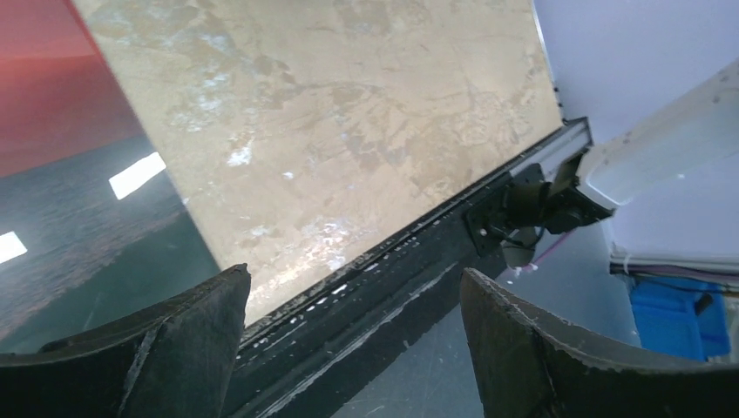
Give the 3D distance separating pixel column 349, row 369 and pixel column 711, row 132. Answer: Close to 38.7 centimeters.
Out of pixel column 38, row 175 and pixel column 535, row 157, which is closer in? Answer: I'd say pixel column 38, row 175.
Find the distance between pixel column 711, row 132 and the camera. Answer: Estimated at 29.8 centimeters.
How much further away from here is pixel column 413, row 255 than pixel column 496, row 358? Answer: 35.0 centimeters more distance.
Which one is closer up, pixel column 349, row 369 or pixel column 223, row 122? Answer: Pixel column 223, row 122 is closer.
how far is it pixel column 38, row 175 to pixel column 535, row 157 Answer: Looks like 61.4 centimeters.
